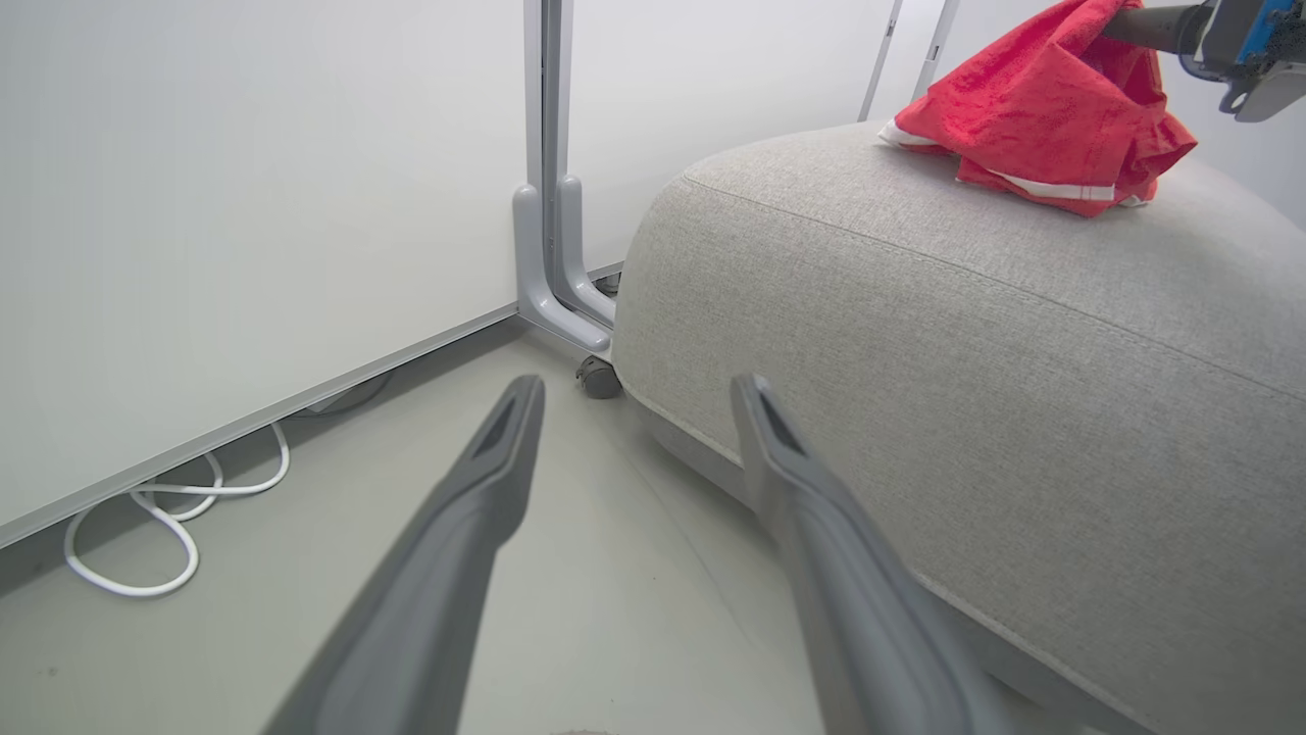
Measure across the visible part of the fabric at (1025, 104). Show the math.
True span ≈ 12.5 cm
Edge pixels: (999, 39), (1067, 209)
Apparent span = sqrt((1067 - 999)^2 + (209 - 39)^2) = 183 px
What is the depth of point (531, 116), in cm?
59.8
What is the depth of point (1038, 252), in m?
0.295
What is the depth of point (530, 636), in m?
0.420
